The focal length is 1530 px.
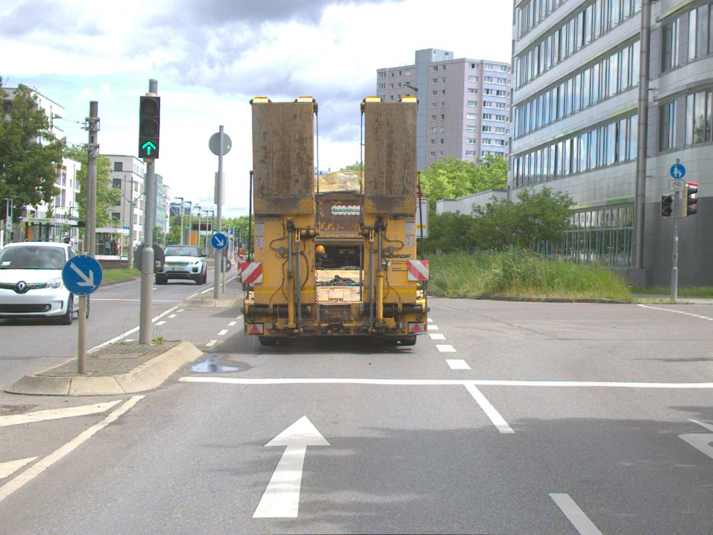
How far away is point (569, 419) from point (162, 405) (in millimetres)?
3781

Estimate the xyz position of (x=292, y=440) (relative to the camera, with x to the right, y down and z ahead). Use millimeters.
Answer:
(-496, 1333, 11839)

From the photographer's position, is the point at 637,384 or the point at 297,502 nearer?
the point at 297,502

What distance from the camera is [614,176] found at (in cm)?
7460

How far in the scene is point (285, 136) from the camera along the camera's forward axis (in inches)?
798

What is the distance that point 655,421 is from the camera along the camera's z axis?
44.0 feet

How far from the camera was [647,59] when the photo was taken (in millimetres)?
68756

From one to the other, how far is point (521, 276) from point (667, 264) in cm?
2091

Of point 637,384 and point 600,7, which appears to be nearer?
point 637,384

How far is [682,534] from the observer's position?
8.20 metres

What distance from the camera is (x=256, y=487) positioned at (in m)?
9.60

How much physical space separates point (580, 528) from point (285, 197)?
40.8ft

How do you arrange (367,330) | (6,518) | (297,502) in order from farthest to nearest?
(367,330) → (297,502) → (6,518)

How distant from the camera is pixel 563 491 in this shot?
31.2 feet

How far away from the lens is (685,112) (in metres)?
61.8

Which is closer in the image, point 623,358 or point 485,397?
point 485,397

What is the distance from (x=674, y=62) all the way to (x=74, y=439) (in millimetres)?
54666

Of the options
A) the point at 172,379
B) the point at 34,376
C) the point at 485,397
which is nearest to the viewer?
the point at 485,397

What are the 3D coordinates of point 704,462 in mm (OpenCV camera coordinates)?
(2497, 1391, 10926)

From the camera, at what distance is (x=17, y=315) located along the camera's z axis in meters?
28.5

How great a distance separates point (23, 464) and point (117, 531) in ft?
8.47

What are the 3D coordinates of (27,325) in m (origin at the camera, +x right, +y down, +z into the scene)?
(-5.88, 1.03, 27.38)

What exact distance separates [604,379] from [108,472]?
878cm
